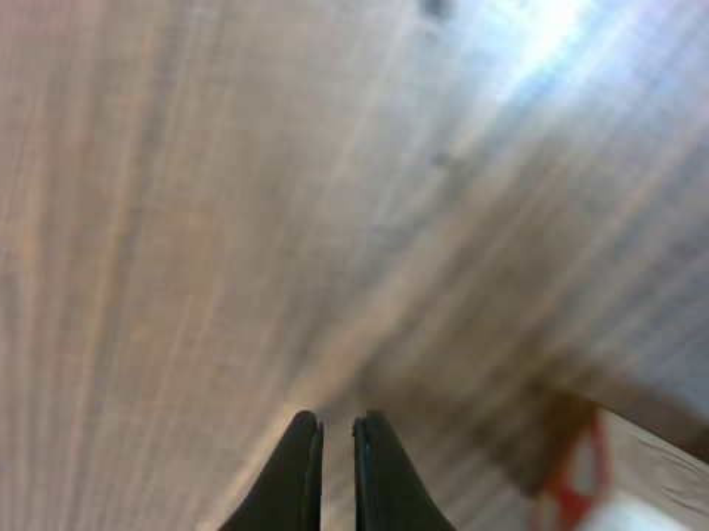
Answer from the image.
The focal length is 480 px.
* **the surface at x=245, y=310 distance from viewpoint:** 134 mm
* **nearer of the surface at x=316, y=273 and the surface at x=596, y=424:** the surface at x=596, y=424
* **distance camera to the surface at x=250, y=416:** 141 mm
